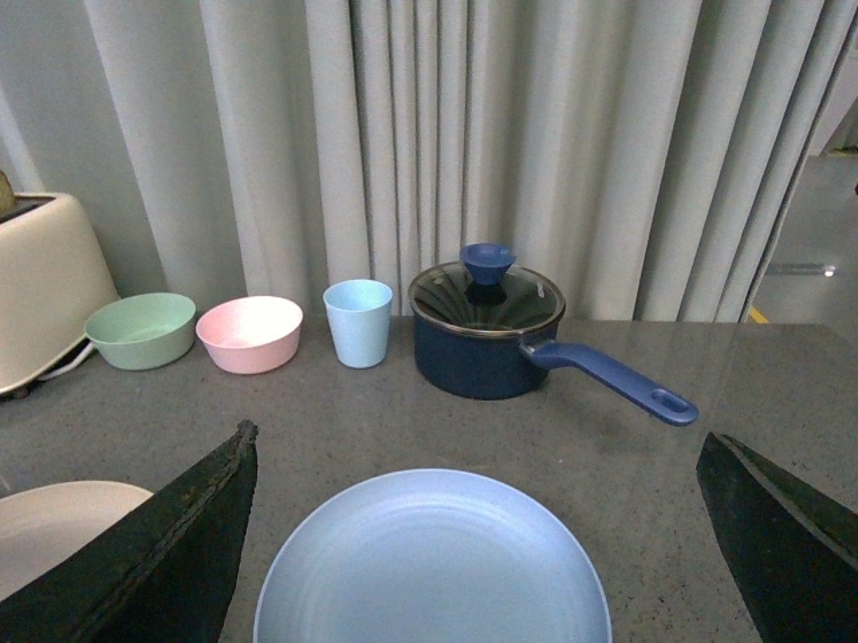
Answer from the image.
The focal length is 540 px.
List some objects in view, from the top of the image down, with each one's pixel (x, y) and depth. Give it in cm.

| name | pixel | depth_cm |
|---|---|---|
| grey curtain | [644, 158] | 59.0 |
| bread slice | [7, 197] | 56.7 |
| cream toaster | [54, 272] | 58.4 |
| light blue cup | [358, 311] | 55.9 |
| dark blue saucepan | [485, 326] | 52.4 |
| green bowl | [146, 331] | 66.2 |
| pink bowl | [255, 334] | 65.7 |
| beige plate | [40, 528] | 39.4 |
| light blue plate | [429, 555] | 39.0 |

